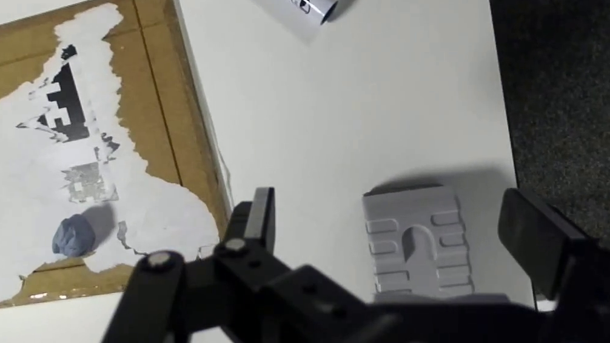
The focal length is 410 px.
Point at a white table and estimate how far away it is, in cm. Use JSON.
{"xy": [379, 88], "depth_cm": 26.6}
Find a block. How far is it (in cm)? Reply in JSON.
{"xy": [419, 251], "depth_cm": 23.1}
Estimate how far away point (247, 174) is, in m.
0.289
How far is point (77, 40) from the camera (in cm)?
28.7
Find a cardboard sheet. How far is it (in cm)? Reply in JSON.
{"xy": [158, 99], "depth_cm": 28.6}
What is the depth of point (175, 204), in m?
0.298
